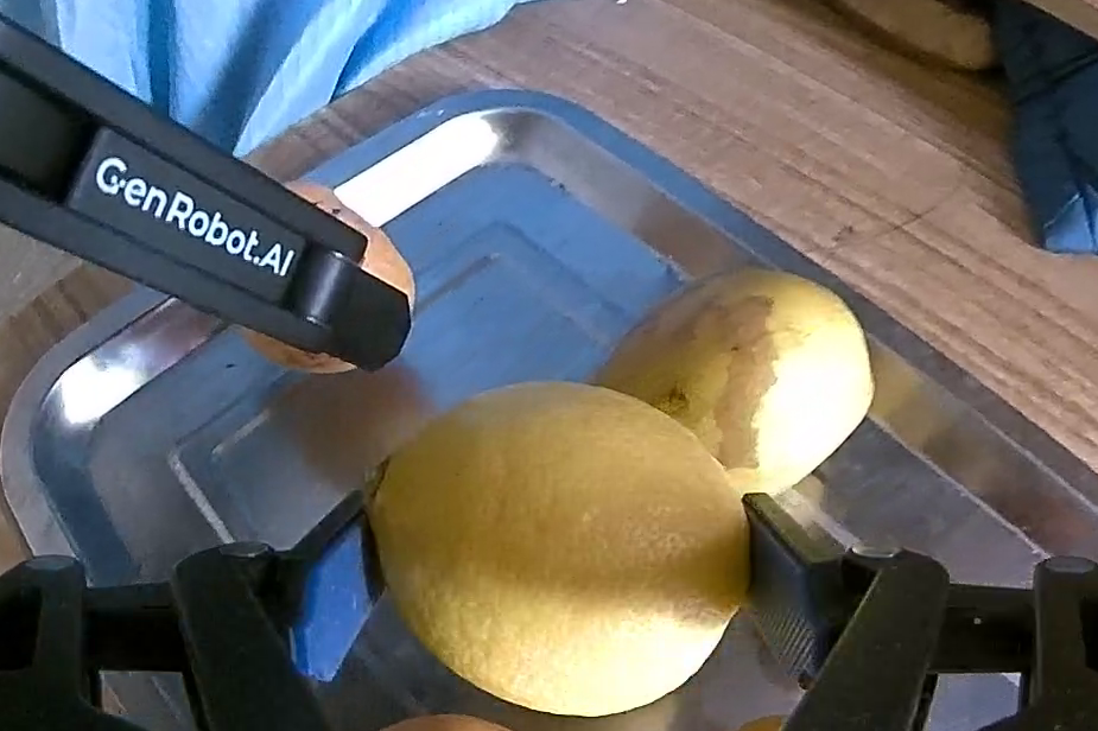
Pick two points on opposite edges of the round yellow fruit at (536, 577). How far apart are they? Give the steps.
True span ≈ 4.7 cm
Edges: (474, 683), (640, 402)
Span in pixels = √((640 - 474)² + (683 - 402)²) = 326 px
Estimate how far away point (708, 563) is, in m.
0.115
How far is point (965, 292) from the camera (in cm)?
24.4
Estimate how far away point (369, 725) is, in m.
0.169
